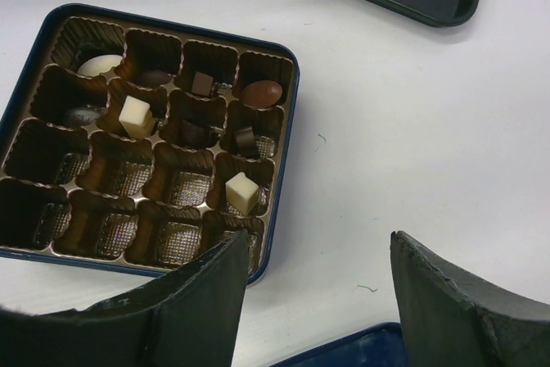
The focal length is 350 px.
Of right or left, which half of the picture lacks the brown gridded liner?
Right

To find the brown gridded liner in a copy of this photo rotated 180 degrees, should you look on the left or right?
Right

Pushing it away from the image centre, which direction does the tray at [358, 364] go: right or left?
Right

